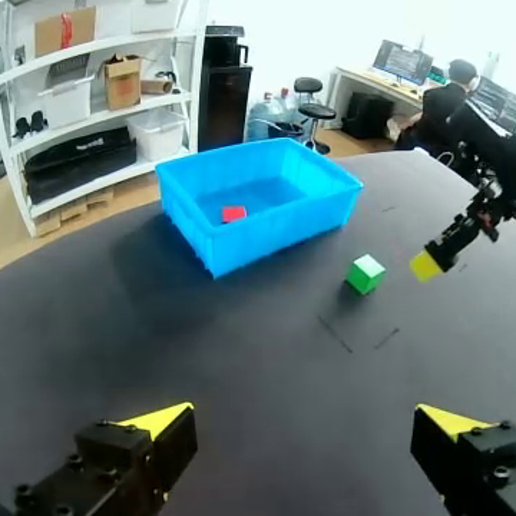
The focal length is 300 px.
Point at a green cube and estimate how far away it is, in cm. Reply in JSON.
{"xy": [366, 274], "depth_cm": 33.3}
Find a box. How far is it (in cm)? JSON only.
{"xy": [189, 221], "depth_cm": 30.4}
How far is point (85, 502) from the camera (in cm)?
4.1
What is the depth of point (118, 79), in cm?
94.6
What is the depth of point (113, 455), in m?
0.06
